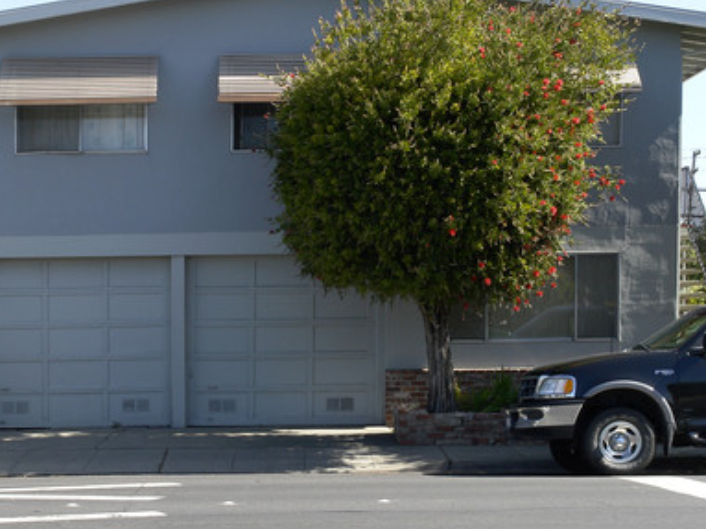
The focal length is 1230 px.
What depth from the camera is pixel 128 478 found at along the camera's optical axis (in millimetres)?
13360

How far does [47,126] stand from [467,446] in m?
7.48

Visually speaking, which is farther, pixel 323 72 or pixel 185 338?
pixel 185 338

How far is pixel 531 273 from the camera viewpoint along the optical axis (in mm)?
14725

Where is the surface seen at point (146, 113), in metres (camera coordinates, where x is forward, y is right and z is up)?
(17.33, -2.93, 2.15)

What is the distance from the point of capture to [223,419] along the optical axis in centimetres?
1747

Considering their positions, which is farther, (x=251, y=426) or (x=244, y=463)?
(x=251, y=426)

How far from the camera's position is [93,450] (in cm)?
1521

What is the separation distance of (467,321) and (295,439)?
10.4 feet

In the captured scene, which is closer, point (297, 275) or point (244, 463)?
point (244, 463)

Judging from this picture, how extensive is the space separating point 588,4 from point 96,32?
270 inches

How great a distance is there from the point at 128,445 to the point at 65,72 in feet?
17.3

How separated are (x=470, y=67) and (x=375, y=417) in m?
5.83

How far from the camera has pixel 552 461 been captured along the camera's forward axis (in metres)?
14.4

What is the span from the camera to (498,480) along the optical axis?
12.8m

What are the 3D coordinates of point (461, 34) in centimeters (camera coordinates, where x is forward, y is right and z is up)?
(1404, 124, 263)

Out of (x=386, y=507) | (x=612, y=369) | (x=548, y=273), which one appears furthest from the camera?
(x=548, y=273)

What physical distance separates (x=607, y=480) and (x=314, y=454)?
3897 mm

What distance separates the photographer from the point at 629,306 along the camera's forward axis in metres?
17.7

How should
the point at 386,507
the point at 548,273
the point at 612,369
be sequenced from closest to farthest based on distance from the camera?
the point at 386,507, the point at 612,369, the point at 548,273

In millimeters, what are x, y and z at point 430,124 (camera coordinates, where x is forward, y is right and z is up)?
(13823, 868, 1573)

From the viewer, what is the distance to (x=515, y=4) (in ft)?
56.6

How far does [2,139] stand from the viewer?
17.3 metres
